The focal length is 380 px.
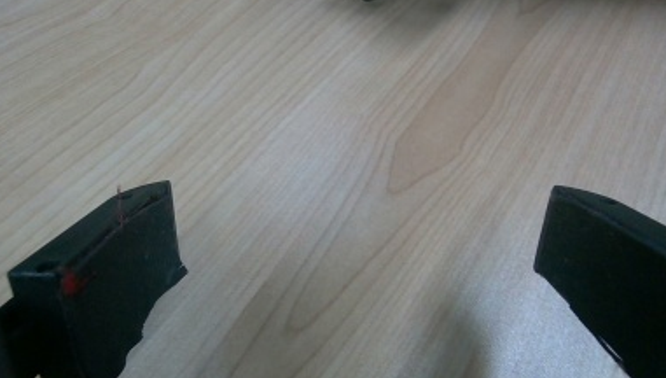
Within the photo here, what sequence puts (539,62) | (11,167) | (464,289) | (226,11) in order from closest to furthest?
1. (464,289)
2. (11,167)
3. (539,62)
4. (226,11)

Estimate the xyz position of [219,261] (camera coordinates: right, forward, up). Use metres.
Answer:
(-0.038, 0.124, -0.024)

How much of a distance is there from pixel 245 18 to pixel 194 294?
0.143 m

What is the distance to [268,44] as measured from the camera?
18.1 cm

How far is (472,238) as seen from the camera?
12.8 cm

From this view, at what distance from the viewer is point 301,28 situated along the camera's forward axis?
0.615 ft

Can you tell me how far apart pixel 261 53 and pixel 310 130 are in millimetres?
54

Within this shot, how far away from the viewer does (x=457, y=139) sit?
5.91 inches

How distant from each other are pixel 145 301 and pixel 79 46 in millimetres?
169

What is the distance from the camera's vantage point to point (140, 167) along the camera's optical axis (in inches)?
5.68

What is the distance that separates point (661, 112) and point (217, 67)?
0.189 meters

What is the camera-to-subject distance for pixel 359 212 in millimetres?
134

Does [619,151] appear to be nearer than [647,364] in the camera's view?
No

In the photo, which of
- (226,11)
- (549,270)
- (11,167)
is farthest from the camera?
(226,11)

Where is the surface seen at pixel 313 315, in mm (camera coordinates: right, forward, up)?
(-6, 115, -38)

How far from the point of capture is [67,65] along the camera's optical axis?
6.93 inches

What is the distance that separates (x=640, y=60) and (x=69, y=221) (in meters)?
0.246

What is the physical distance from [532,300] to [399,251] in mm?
42

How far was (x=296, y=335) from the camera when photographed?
0.368 ft

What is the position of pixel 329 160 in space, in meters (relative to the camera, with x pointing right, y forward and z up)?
(-0.001, 0.145, 0.011)

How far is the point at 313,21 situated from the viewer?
0.623 ft

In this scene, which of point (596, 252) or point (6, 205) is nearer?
point (596, 252)
